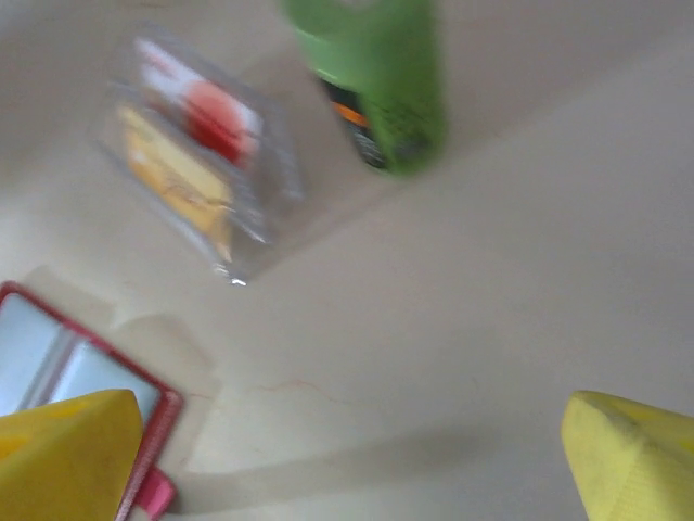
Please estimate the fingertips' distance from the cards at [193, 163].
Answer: ~0.154 m.
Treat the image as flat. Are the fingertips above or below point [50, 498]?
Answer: Above.
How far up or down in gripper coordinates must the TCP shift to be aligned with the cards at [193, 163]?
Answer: Up: 0.023 m.
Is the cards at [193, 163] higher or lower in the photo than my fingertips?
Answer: Higher.
